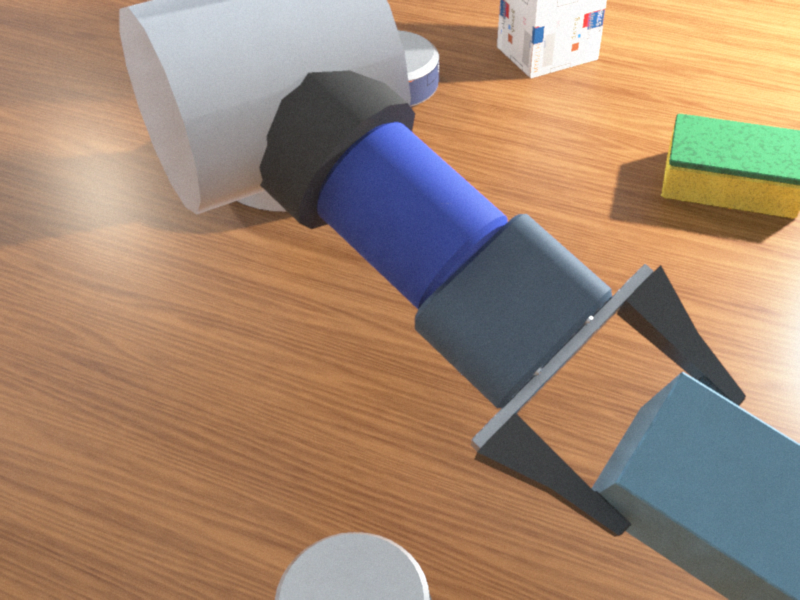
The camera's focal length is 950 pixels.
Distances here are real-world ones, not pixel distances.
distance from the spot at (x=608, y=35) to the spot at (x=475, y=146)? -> I'd say 226 millimetres.
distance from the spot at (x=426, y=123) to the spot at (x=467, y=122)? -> I'd say 35 millimetres.
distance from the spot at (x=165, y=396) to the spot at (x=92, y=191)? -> I'd say 234 millimetres.
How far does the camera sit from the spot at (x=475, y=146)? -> 794 millimetres or so.
